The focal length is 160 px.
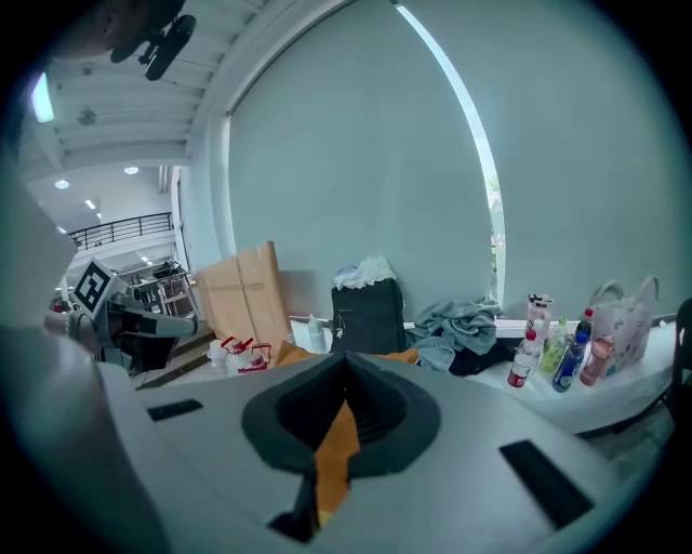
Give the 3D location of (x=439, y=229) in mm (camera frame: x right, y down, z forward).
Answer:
(361, -169, 562)

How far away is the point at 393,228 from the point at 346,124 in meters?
0.54

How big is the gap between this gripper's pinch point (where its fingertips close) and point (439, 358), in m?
0.56

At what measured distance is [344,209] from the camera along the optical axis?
0.73 m

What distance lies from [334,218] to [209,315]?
211.7 centimetres

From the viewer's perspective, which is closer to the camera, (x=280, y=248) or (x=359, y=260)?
(x=359, y=260)

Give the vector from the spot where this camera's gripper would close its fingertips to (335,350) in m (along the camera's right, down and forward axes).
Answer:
(-0.034, 0.285, 0.583)

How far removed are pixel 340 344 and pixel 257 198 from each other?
1.08 meters

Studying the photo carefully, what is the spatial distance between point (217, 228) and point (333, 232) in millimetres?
1098

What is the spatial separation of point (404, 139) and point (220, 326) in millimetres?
2231

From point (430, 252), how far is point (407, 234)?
12.0 centimetres

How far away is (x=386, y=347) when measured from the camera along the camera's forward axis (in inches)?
23.41

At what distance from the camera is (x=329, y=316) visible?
0.93m

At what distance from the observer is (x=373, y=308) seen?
2.121ft

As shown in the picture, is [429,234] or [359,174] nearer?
[429,234]

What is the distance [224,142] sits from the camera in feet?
3.59

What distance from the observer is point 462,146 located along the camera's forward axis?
1.379ft

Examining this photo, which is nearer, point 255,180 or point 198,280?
point 255,180

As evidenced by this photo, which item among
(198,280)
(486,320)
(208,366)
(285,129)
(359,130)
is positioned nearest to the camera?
(486,320)

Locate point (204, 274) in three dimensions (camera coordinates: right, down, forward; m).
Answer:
(-1.562, 0.001, 1.499)

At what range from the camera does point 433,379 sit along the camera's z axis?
0.205ft

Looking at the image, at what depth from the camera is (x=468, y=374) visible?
44.8cm

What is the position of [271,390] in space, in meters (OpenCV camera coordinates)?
(-0.030, 0.048, 0.056)

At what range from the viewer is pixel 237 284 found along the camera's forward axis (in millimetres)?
985

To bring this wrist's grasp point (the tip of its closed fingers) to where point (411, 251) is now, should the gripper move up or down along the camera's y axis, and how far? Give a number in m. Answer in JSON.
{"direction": "up", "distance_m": 0.146}

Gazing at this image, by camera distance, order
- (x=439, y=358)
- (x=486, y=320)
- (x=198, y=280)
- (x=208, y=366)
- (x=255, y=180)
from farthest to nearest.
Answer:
(x=198, y=280), (x=208, y=366), (x=255, y=180), (x=439, y=358), (x=486, y=320)

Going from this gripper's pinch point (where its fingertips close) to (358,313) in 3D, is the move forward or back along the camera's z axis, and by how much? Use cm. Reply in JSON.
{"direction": "forward", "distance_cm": 56.9}
